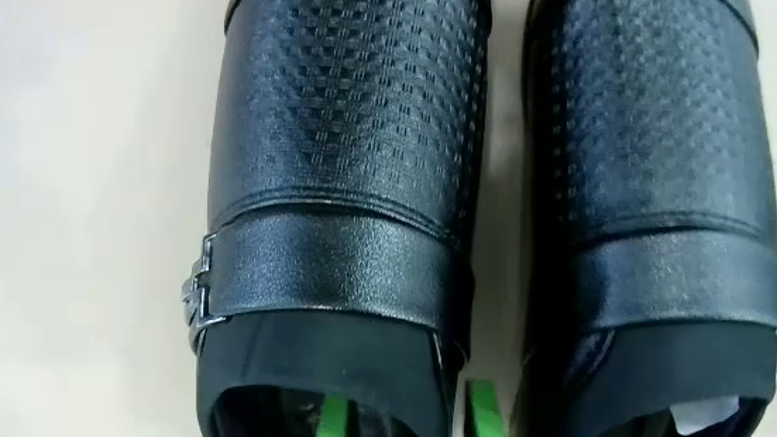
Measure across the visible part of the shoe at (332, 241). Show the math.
Physical size ≈ 6.4 cm
Edge pixels: (209, 233), (470, 251)
Size in pixels = √((470 − 209)² + (251 − 233)²) = 262 px
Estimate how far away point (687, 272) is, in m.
0.106
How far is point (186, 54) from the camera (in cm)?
17.0
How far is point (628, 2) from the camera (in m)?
0.118
